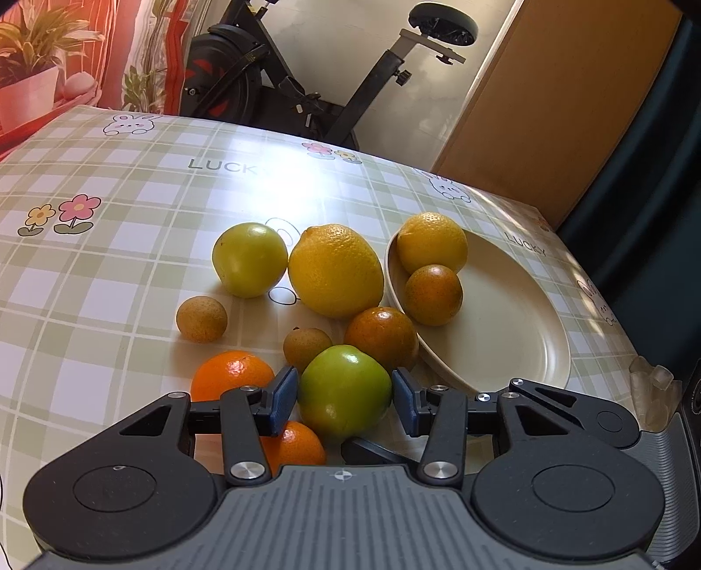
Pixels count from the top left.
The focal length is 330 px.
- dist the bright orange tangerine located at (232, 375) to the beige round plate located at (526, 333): 10 in
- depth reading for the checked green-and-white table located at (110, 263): 7 in
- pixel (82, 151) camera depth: 10 in
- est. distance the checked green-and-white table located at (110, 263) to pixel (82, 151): 8 in
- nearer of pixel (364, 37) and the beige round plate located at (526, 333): The beige round plate located at (526, 333)
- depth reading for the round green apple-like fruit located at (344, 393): 5 in
